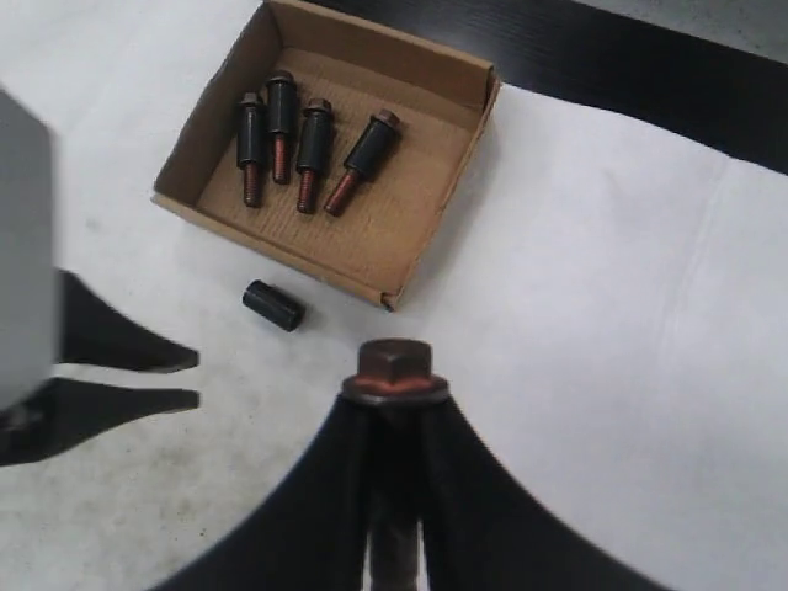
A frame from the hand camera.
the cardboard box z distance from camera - 339 millimetres
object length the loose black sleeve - 38 millimetres
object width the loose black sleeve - 19 millimetres
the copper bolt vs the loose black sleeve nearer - The copper bolt
